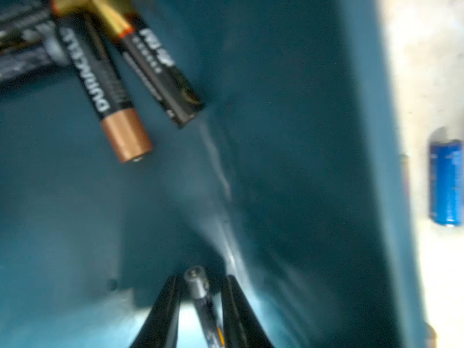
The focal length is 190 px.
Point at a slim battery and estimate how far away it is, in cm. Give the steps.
Pixel: (84, 46)
Endpoints: (87, 94), (120, 79)
Span in the image = √((120 - 87)² + (94 - 79)²) = 36 px
True span ≈ 1.2 cm
Distance from the camera = focal length × true span / span in the image = 190 × 1.2 / 36 = 6.3 cm
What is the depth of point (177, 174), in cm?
8.6
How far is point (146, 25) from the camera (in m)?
0.070
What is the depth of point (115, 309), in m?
0.092
